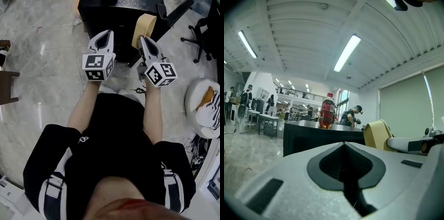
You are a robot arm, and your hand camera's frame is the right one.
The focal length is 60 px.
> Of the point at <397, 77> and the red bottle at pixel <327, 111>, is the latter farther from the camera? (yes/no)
No.
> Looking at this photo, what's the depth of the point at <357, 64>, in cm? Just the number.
167.6
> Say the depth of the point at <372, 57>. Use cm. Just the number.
127.8
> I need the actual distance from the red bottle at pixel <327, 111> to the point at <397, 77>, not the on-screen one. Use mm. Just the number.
2393
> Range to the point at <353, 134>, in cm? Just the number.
24.3
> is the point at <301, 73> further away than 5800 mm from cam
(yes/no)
No.
